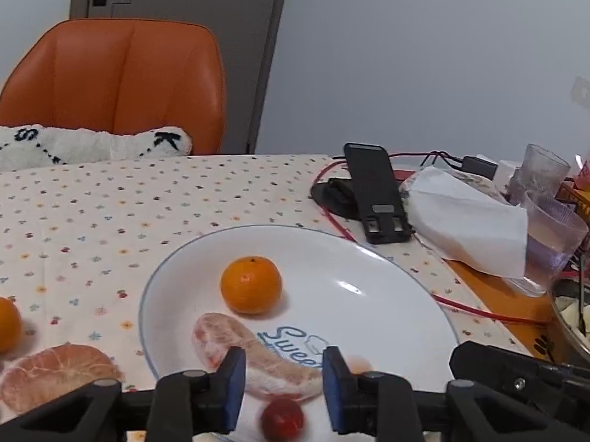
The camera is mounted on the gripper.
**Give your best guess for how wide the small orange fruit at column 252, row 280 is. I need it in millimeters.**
42 mm.

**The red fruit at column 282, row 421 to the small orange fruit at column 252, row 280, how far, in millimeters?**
101 mm.

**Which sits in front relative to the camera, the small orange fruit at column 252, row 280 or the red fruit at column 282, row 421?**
The red fruit.

